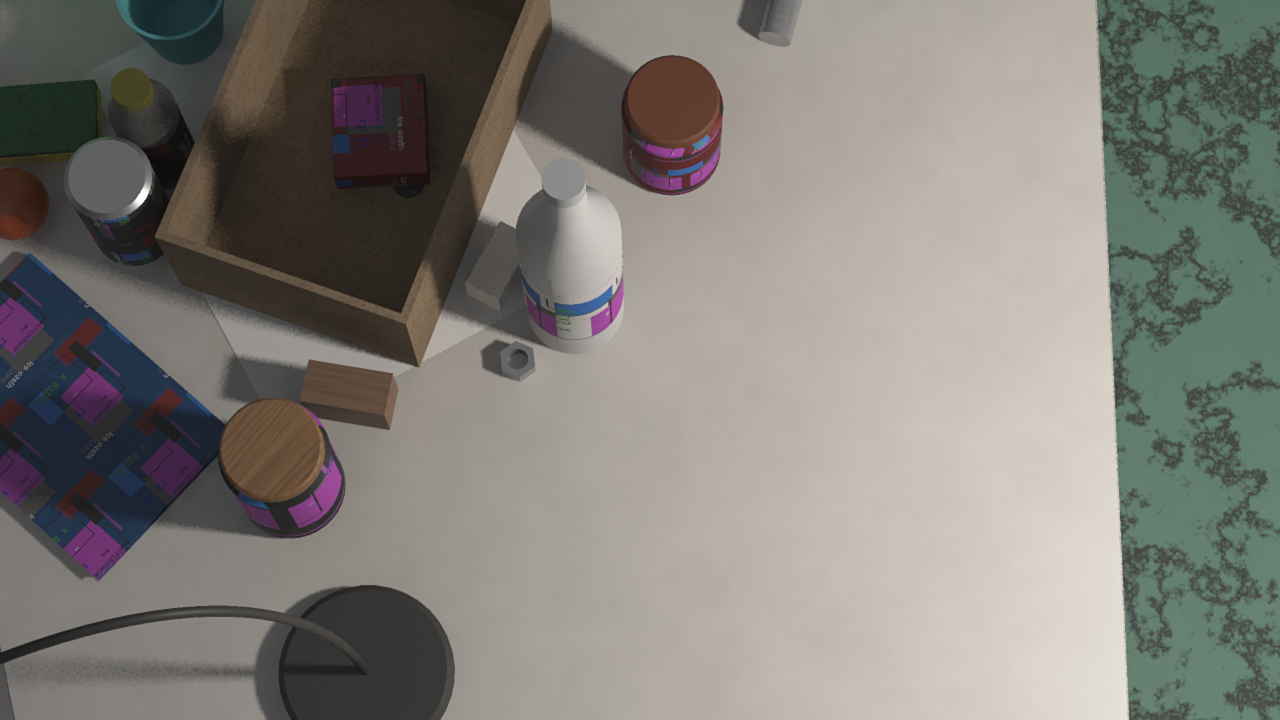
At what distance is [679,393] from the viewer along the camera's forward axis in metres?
2.129

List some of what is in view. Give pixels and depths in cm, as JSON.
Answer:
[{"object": "ball", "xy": [21, 204], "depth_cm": 211.8}, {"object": "bottle", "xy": [151, 123], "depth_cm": 205.9}]

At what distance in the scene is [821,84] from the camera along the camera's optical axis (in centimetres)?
219.8

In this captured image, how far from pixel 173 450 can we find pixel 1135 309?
50.68 inches

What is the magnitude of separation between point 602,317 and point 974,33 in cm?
40.2

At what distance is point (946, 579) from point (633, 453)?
258 millimetres

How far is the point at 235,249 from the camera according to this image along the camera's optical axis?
2158mm

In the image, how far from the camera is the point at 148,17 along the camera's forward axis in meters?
2.198

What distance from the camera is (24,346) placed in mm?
2132

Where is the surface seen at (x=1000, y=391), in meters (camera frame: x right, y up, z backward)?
(0.280, -0.024, -2.128)

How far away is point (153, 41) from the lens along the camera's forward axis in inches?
84.03

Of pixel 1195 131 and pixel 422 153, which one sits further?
pixel 1195 131

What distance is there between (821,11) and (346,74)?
0.385m

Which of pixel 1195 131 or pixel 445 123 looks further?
pixel 1195 131

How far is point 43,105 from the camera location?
216.9 centimetres

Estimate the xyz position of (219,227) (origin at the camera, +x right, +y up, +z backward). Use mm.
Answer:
(-331, 104, -2163)

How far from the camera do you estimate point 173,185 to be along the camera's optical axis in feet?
7.117
